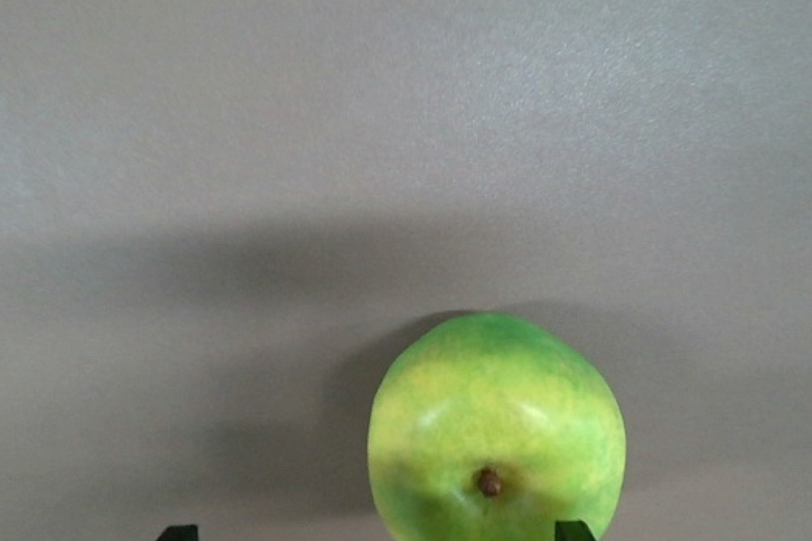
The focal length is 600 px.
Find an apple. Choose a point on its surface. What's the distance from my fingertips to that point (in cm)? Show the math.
Where the fingertips would meet: at (377, 534), depth: about 16.4 cm
Apple: at (498, 428), depth: about 16.1 cm
Forward = object depth - fingertip depth = 16.1 - 16.4 = -0.3 cm
Right of the fingertips: about 3.3 cm
Down from the fingertips: about -2.9 cm
Straight-line distance = sqrt(forward^2 + right^2 + down^2) = sqrt((-0.3)^2 + 3.3^2 + (-2.9)^2) = 4.4 cm
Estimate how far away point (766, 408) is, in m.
0.224
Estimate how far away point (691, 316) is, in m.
0.217
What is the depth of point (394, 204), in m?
0.214
